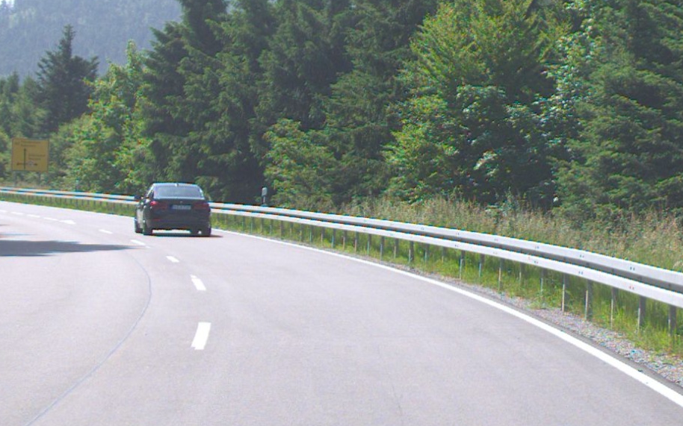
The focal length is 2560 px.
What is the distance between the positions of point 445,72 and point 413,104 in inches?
94.9

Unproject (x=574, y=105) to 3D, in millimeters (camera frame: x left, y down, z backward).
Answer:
(-6187, -2846, -67966)

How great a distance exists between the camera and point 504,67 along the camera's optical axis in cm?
7101

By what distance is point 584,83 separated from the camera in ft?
221

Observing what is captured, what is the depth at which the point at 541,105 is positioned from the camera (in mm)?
67841

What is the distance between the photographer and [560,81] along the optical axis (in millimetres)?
72471

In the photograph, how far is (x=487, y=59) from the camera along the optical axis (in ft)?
234

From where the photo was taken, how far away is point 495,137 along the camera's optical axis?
7825 centimetres

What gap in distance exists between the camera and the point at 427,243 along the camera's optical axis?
5014 centimetres

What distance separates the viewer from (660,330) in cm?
2545

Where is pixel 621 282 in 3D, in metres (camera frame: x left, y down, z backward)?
(-3.12, 0.77, -28.44)

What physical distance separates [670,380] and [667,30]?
120ft

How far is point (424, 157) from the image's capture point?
238 ft

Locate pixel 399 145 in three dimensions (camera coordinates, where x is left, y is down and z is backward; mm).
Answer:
(-1782, -2042, -78421)
